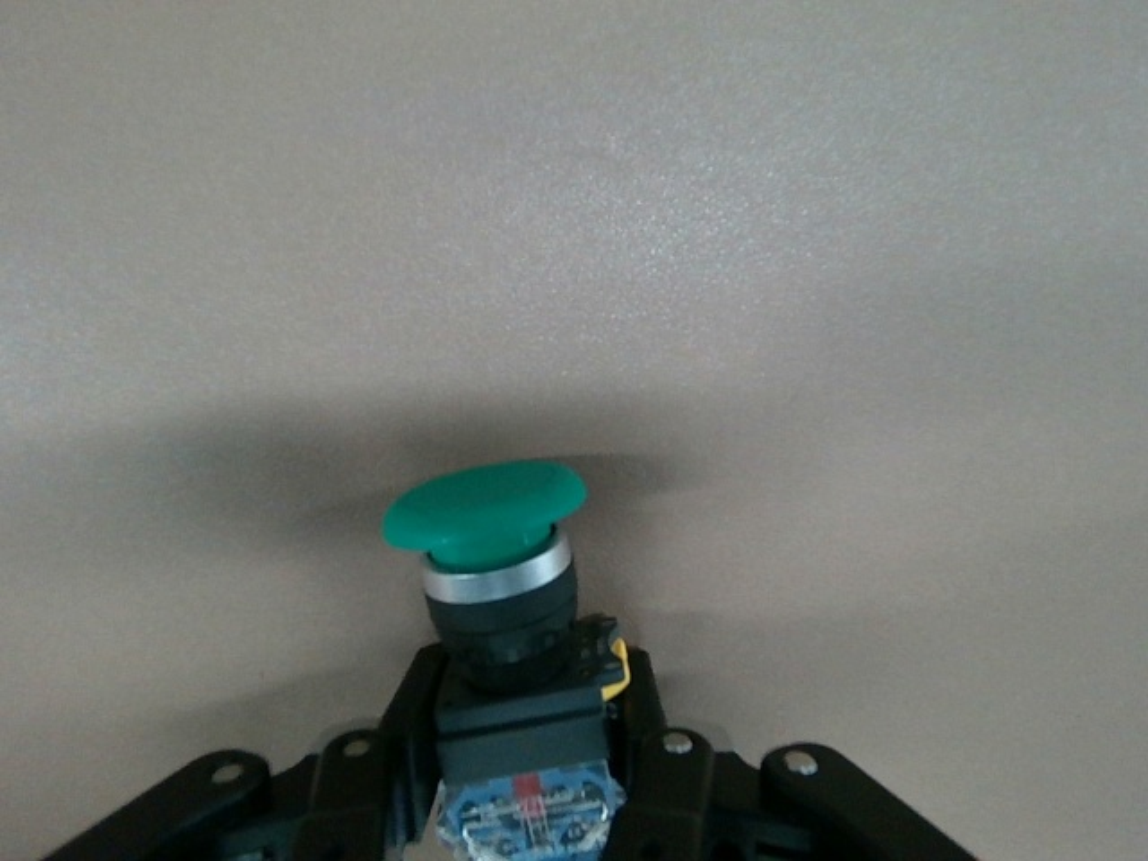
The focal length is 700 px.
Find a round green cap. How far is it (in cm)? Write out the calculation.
Pixel: (485, 519)
Edge pixels: (385, 538), (584, 499)
Span in the image = sqrt((584 - 385)**2 + (538 - 499)**2) = 203 px
Actual span ~ 3.8 cm
Depth = focal length * actual span / span in the image = 700 * 3.8 / 203 = 13.1 cm
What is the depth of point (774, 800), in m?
0.10
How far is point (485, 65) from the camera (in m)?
0.14
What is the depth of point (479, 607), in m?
0.13
